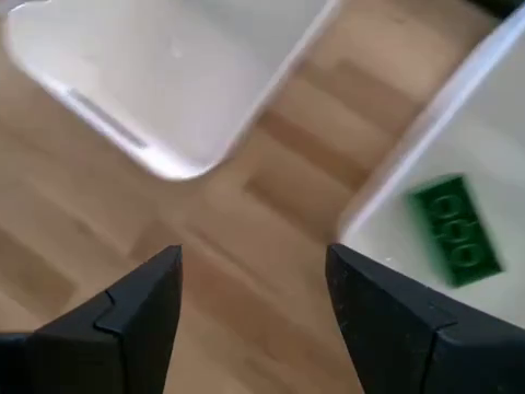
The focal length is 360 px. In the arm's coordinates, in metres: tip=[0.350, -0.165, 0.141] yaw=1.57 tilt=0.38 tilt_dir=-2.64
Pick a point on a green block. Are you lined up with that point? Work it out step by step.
Green block: pixel (440, 200)
Where the gripper would land: (279, 218)
Offset right in the image ~ 0.101 m
Offset up in the image ~ 0.014 m
Image right, in the arm's axes = (cos(yaw), sin(yaw)) = (cos(1.57), sin(1.57)) = (0.001, 1.000)
Image up, in the arm's axes = (-sin(yaw), cos(yaw)) = (-1.000, 0.001)
Move = offset right * image right + offset up * image up = 0.101 * (0.001, 1.000) + 0.014 * (-1.000, 0.001) = (-0.014, 0.101) m
Goal = tip + move = (0.350, -0.165) + (-0.014, 0.101) = (0.336, -0.064) m
Distance to move = sqrt((-0.014)**2 + 0.101**2) = 0.102 m
Lined up (within 0.02 m)? 0.102 >= 0.02, so no
